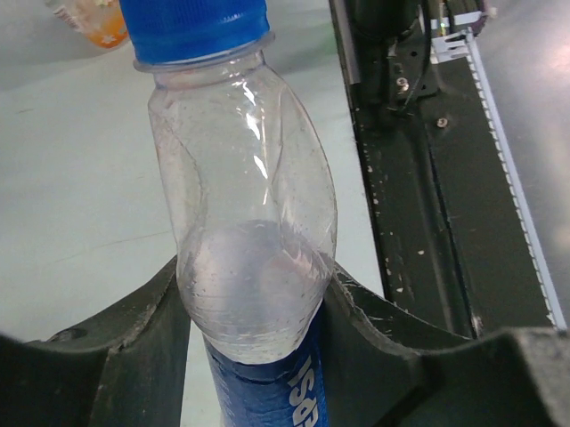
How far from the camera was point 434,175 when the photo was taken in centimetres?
36.4

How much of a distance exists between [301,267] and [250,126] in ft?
0.122

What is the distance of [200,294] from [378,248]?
0.281m

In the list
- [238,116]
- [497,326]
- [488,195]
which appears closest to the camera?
[238,116]

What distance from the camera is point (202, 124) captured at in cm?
8.2

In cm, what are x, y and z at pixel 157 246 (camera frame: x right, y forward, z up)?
(-13.0, 38.0, -3.4)

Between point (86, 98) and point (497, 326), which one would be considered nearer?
point (497, 326)

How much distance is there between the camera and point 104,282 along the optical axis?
376mm

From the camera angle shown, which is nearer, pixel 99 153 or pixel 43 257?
pixel 43 257

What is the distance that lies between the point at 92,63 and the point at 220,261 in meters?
0.477

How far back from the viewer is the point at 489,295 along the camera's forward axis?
1.071ft

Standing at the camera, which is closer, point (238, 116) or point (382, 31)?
point (238, 116)

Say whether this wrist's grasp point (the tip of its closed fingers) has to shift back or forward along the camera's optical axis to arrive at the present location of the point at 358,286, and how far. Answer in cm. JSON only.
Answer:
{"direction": "back", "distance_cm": 4.4}

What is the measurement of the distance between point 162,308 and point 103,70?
1.505ft

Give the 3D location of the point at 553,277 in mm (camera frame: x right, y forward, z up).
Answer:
(221, 326, -53)

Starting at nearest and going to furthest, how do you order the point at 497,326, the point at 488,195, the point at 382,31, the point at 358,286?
1. the point at 358,286
2. the point at 497,326
3. the point at 488,195
4. the point at 382,31

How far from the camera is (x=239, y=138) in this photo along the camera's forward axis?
0.276 ft

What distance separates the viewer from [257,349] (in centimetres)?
10.0

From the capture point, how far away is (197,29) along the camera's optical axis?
72 mm

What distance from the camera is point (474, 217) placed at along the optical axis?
13.65 inches

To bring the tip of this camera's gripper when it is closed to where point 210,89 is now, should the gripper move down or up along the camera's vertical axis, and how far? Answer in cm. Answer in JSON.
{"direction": "up", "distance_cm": 4.4}

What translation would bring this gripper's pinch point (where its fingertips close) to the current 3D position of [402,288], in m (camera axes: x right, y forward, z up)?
(0.112, 0.190, -0.048)

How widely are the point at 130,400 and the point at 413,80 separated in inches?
15.32

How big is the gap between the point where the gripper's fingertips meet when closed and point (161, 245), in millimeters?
257

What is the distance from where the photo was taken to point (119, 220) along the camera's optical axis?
1.291ft

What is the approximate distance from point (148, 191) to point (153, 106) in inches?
13.24

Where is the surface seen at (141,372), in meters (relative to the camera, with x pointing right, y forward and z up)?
(-0.027, 0.069, -0.029)
